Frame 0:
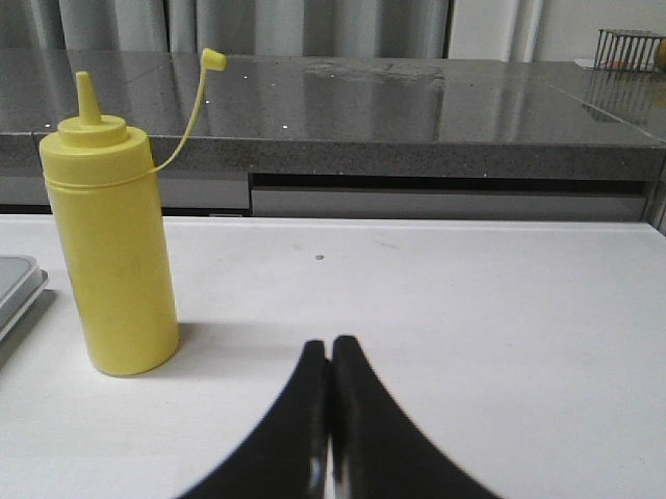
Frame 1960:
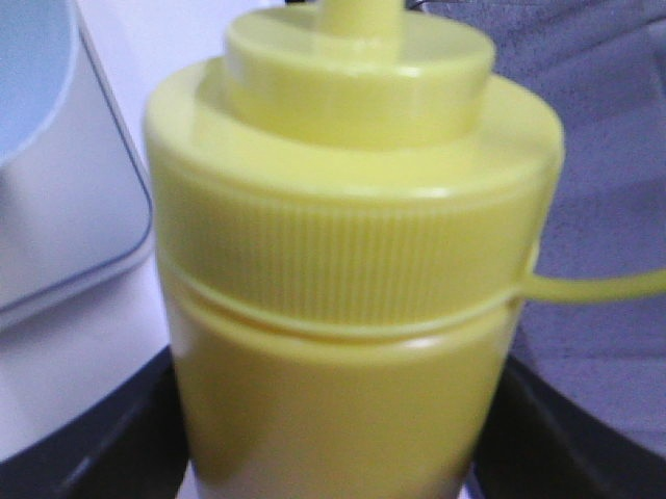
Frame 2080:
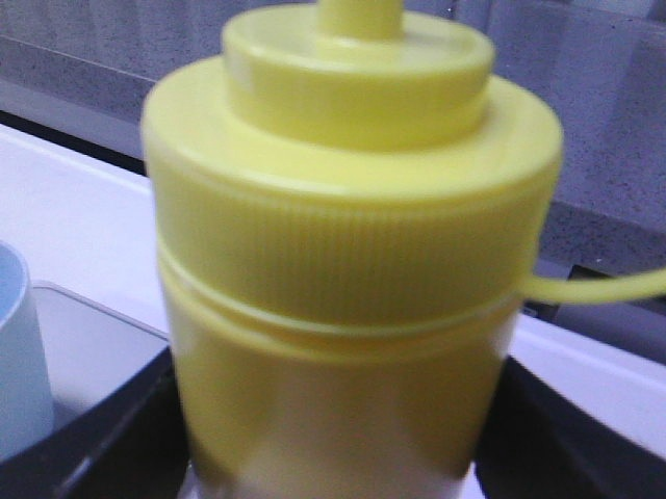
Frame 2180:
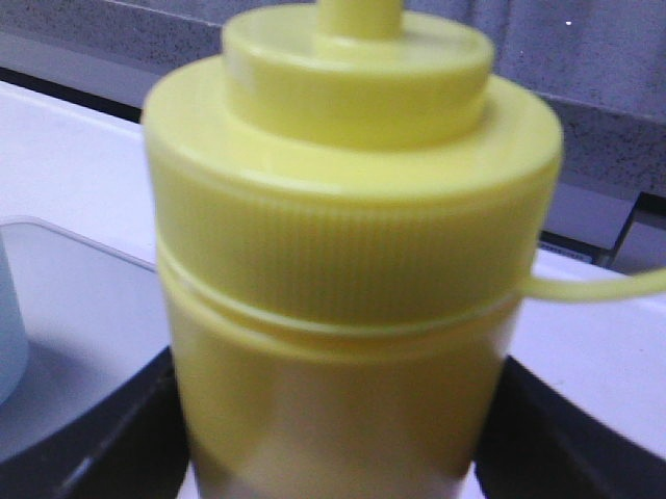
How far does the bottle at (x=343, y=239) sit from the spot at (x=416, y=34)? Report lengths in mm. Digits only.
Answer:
33
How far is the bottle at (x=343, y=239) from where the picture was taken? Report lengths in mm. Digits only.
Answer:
56
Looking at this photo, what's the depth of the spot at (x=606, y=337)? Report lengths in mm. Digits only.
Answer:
266
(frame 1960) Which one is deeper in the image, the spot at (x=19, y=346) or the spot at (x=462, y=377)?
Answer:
spot at (x=19, y=346)
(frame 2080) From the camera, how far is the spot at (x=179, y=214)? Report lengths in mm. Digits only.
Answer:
63
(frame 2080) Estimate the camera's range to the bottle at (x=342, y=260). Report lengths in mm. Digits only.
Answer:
58
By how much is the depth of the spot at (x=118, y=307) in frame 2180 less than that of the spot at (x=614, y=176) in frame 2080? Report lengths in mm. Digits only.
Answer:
122
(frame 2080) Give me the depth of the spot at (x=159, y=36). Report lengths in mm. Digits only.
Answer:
481
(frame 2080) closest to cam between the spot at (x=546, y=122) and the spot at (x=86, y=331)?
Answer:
spot at (x=546, y=122)
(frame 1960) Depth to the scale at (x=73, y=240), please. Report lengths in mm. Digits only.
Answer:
188
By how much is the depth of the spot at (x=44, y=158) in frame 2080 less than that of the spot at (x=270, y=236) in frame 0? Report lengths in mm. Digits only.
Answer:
80
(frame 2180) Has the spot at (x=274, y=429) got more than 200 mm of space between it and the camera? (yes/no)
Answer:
No.
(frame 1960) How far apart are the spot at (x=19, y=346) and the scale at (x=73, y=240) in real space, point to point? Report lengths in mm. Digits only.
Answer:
53
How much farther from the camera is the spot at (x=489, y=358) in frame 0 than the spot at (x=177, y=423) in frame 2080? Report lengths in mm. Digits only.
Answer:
294
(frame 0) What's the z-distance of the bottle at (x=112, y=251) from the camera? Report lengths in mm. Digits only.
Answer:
315
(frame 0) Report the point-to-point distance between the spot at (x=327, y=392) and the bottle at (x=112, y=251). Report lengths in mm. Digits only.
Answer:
262
